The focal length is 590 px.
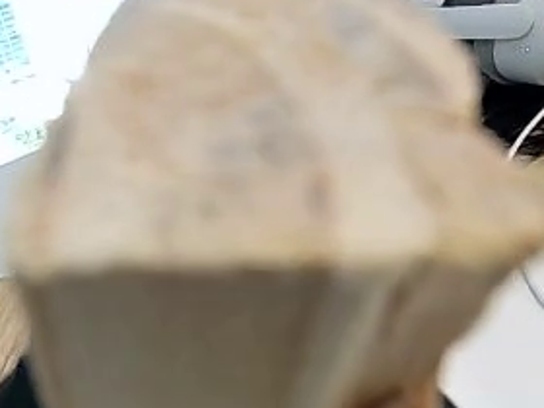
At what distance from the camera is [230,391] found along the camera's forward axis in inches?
2.02

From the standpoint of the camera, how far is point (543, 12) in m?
0.496

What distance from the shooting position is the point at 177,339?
49mm

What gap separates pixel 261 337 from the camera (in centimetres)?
5.0

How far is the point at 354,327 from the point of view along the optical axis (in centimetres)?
5.0

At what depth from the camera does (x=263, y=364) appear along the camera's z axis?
1.99 inches
